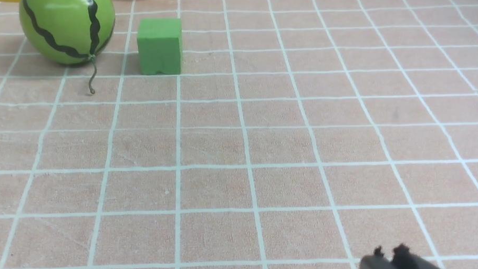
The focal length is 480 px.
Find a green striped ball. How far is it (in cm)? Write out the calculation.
Pixel: (67, 19)
Opposite edges: (20, 21), (114, 21)
Size in pixels = 114 - 20 = 94 px
Actual size ≈ 7.5 cm
Depth = focal length * actual size / size in pixels = 480 * 7.5 / 94 = 38.3 cm
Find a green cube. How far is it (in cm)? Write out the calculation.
Pixel: (159, 46)
Opposite edges: (158, 18), (159, 74)
Size in pixels = sqrt((159 - 158)^2 + (74 - 18)^2) = 56 px
Actual size ≈ 4.7 cm
Depth = focal length * actual size / size in pixels = 480 * 4.7 / 56 = 40.3 cm
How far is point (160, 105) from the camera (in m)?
0.380
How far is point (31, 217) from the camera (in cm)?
29.4
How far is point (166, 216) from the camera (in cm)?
29.3
